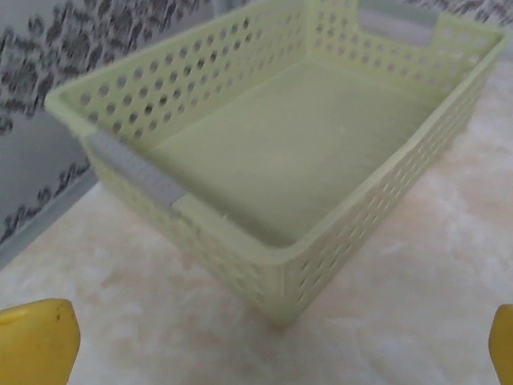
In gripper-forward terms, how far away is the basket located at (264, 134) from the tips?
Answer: Still 275 mm.
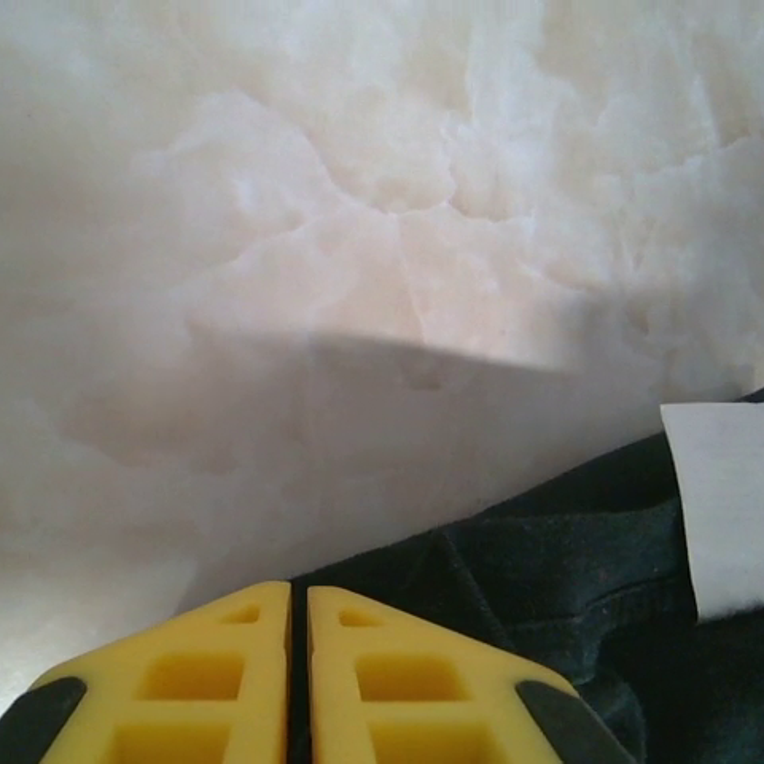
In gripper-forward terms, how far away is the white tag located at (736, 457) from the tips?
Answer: Still 50 mm.
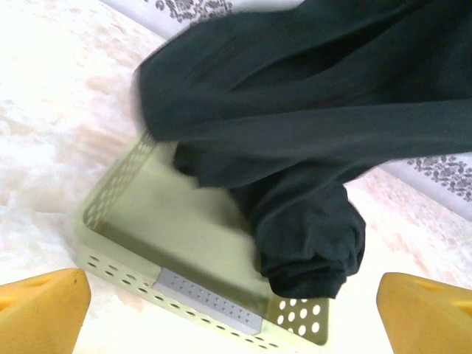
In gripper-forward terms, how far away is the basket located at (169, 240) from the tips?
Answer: Still 164 mm.
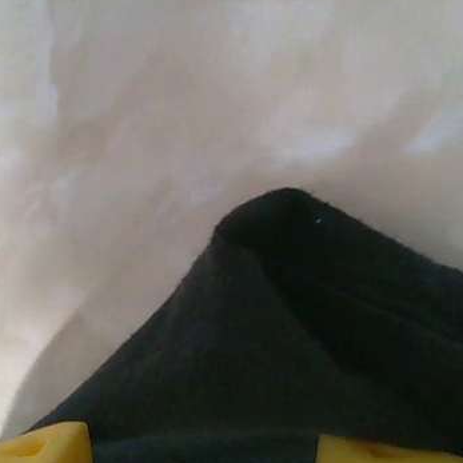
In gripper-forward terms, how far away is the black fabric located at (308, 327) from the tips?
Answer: Still 7 mm.
